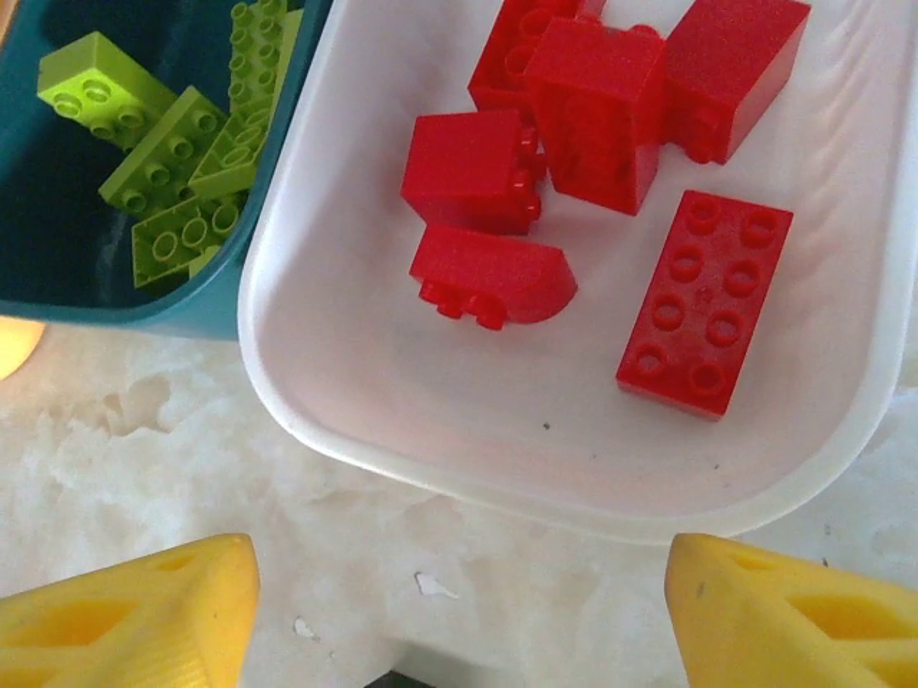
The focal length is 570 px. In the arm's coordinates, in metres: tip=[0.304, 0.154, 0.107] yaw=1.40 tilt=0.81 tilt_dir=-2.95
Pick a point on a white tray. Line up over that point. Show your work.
White tray: pixel (514, 419)
Spot straight below the gripper: (567, 542)
Gap right in the picture ≈ -0.015 m
Gap up in the picture ≈ 0.040 m
Picture right, in the arm's axes = (cos(yaw), sin(yaw)) = (cos(1.40), sin(1.40)) = (0.170, 0.985)
Picture up, in the arm's axes = (-sin(yaw), cos(yaw)) = (-0.985, 0.170)
Move = gap right × picture right + gap up × picture up = -0.015 × (0.170, 0.985) + 0.040 × (-0.985, 0.170) = (-0.042, -0.008) m
New position = tip + move = (0.304, 0.154) + (-0.042, -0.008) = (0.262, 0.146) m
Length of the move = √((-0.042)² + (-0.008)²) = 0.043 m
Lined up to begin with (within 0.02 m)? 0.043 ≥ 0.02, so no
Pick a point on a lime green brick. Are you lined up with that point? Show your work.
Lime green brick: pixel (91, 82)
Spot straight below the gripper: (567, 542)
Gap right in the picture ≈ -0.167 m
Gap up in the picture ≈ 0.173 m
Picture right, in the arm's axes = (cos(yaw), sin(yaw)) = (cos(1.40), sin(1.40)) = (0.170, 0.985)
Picture up, in the arm's axes = (-sin(yaw), cos(yaw)) = (-0.985, 0.170)
Move = gap right × picture right + gap up × picture up = -0.167 × (0.170, 0.985) + 0.173 × (-0.985, 0.170) = (-0.199, -0.135) m
New position = tip + move = (0.304, 0.154) + (-0.199, -0.135) = (0.105, 0.019) m
Length of the move = √((-0.199)² + (-0.135)²) = 0.240 m
Lined up (within 0.02 m)? 0.240 ≥ 0.02, so no
